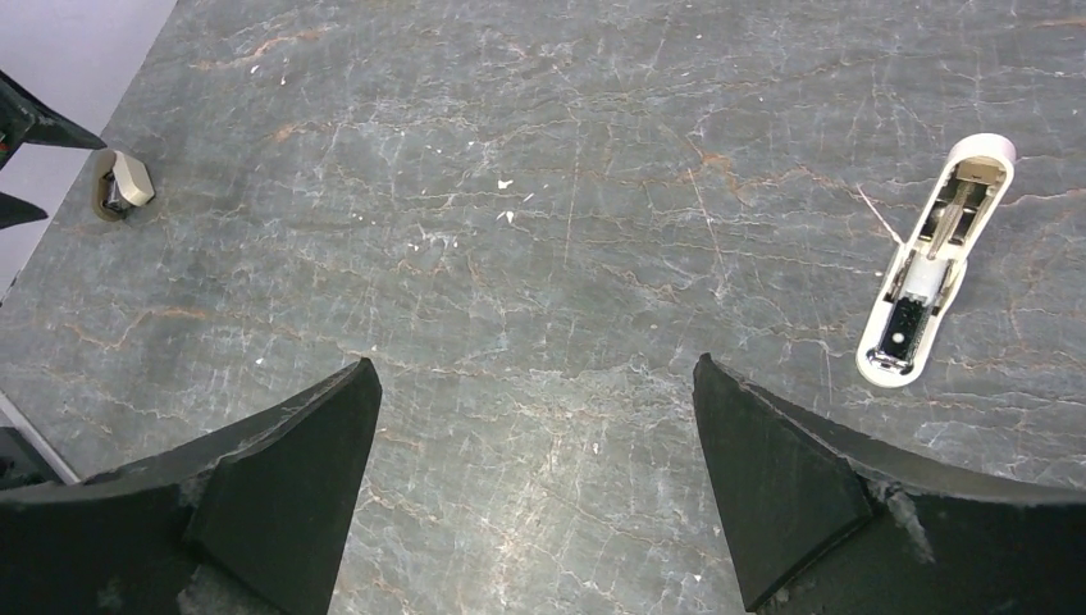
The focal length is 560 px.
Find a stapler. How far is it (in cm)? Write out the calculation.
Pixel: (921, 281)
Edge pixels: (874, 383), (992, 134)
Apparent size = √((992 − 874)² + (383 − 134)²) = 276 px
Physical size ≈ 11.4 cm
Distance from the camera = focal length × physical size / apparent size = 560 × 11.4 / 276 = 23.1 cm
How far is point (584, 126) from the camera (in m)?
0.36
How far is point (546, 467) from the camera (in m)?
0.31
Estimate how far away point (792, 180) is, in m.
0.30
